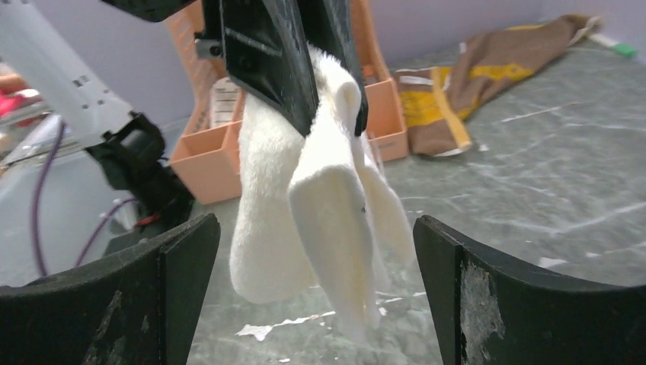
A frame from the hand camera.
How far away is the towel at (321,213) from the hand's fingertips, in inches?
Around 1.1 inches
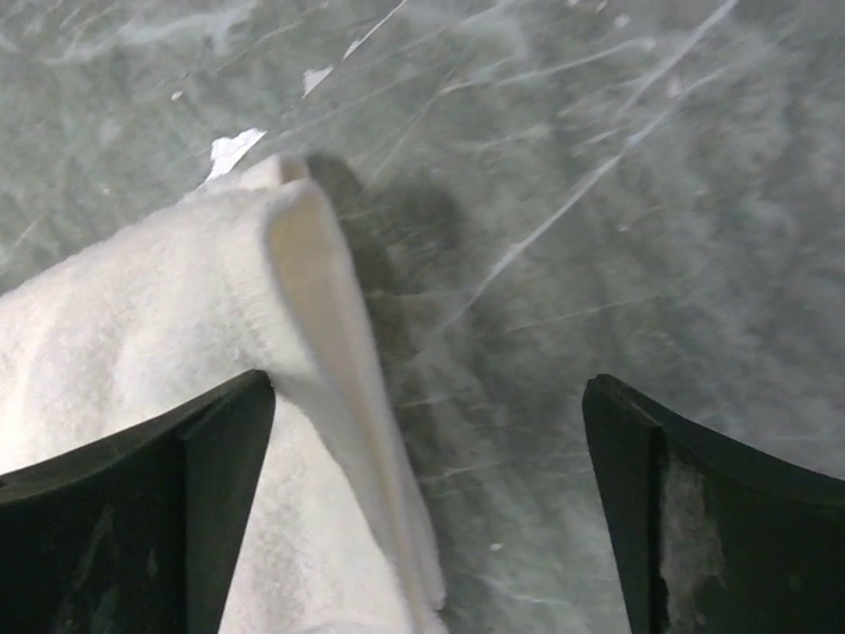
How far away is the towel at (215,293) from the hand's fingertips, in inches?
Around 2.2 inches
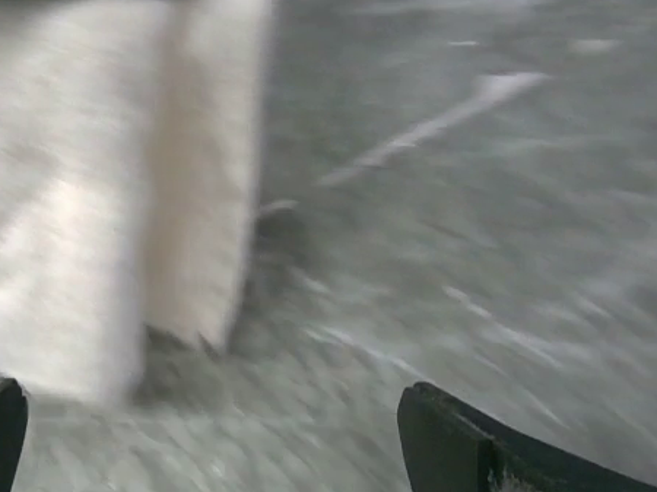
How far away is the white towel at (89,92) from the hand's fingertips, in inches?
Around 4.1 inches
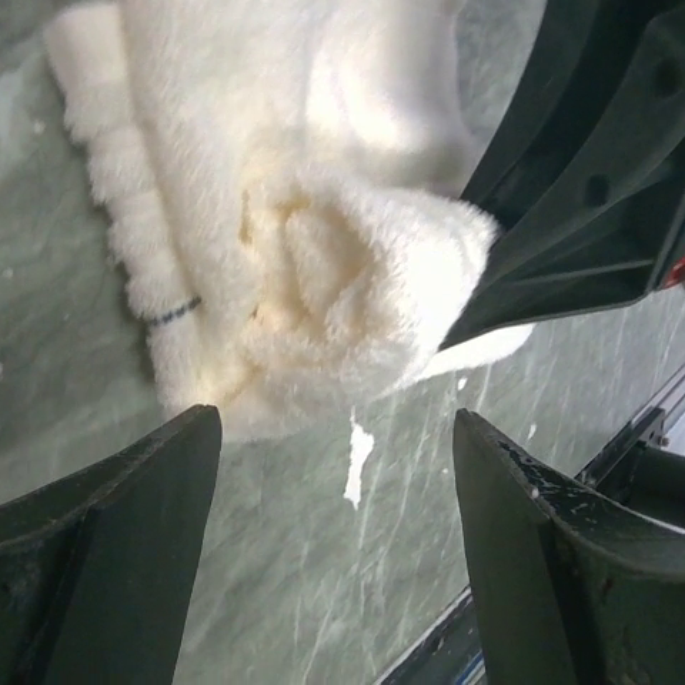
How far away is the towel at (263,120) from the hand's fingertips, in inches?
Around 3.2 inches
